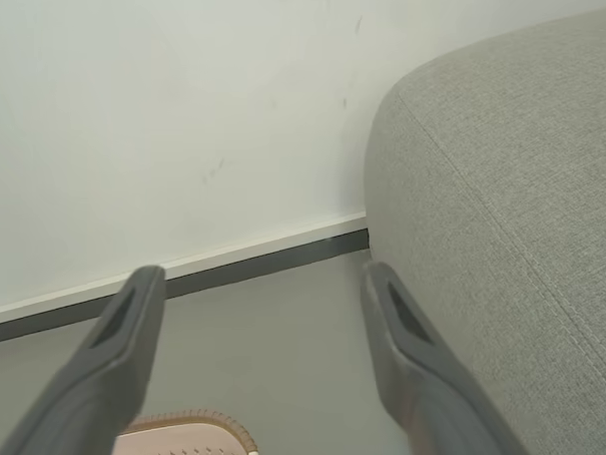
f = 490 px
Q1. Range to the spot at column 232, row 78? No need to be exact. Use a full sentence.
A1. The z-distance from the camera to the spot at column 232, row 78 is 639mm.

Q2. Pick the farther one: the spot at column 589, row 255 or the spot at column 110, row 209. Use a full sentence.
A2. Of the spot at column 589, row 255 and the spot at column 110, row 209, the more remote from the camera is the spot at column 110, row 209.

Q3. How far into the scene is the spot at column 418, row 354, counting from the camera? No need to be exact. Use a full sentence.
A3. The camera is separated from the spot at column 418, row 354 by 86mm.

